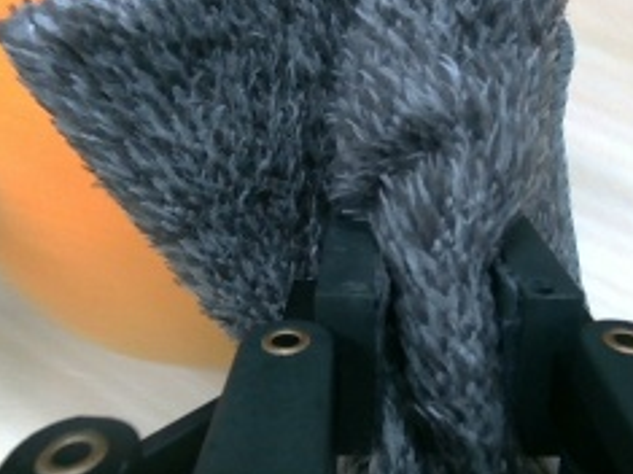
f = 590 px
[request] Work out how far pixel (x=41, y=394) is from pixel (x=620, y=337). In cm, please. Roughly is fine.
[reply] 18 cm.
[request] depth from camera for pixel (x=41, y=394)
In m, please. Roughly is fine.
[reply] 0.20 m.
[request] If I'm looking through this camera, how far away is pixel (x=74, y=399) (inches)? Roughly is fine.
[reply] 8 in.
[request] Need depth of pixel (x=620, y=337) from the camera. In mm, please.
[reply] 69 mm.
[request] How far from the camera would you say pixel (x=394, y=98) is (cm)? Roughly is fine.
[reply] 8 cm.
